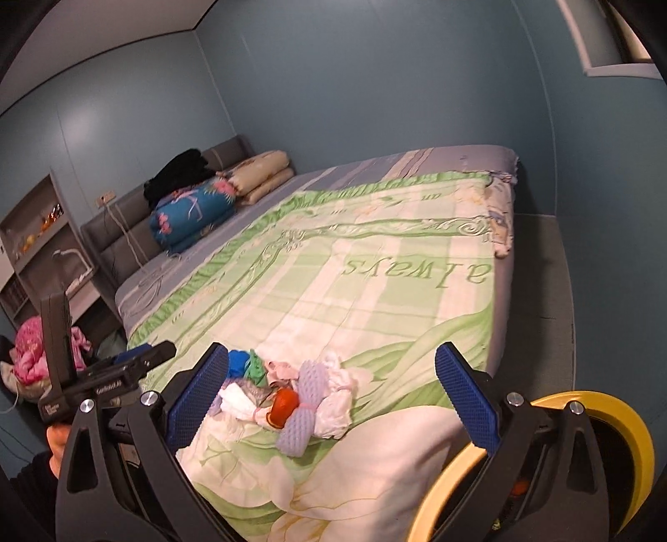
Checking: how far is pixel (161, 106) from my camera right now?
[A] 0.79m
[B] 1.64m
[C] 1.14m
[B] 1.64m
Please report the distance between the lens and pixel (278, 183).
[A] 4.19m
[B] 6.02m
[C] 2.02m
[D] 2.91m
[C] 2.02m
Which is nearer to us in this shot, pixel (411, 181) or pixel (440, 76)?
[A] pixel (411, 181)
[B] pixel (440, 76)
[A] pixel (411, 181)
